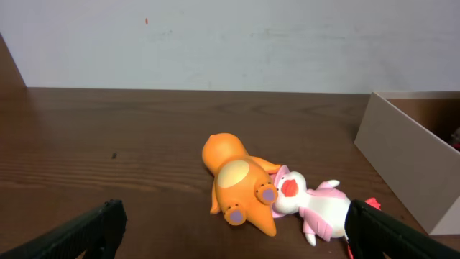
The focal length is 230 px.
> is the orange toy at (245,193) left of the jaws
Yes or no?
no
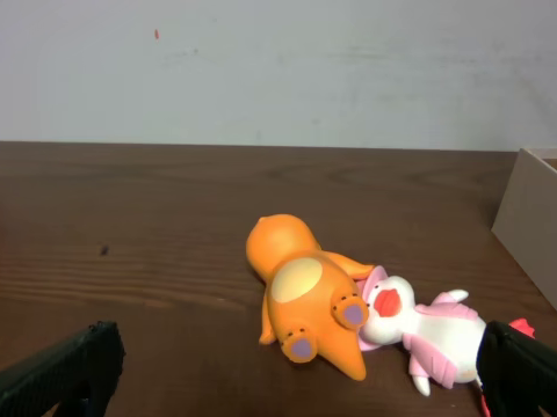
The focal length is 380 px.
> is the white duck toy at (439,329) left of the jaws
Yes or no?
no
